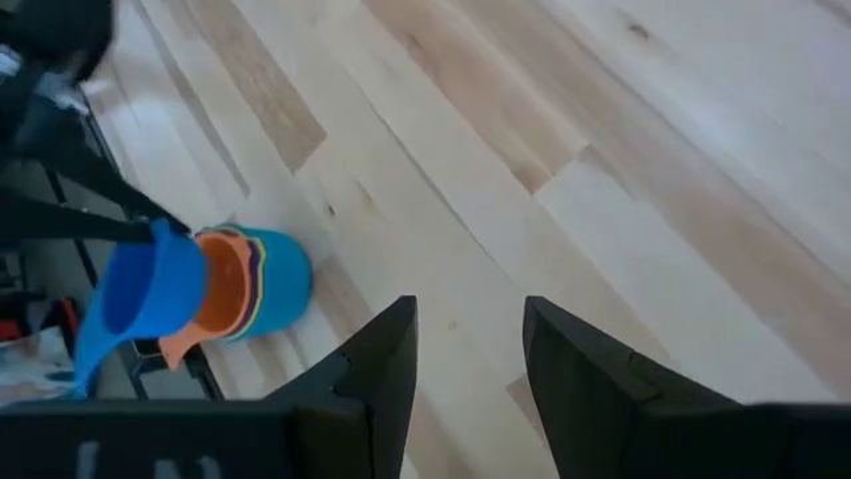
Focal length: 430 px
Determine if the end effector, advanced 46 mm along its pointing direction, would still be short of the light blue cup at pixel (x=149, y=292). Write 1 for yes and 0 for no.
1
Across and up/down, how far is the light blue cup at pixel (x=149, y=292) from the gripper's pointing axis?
6.1 in to the left and 1.7 in down
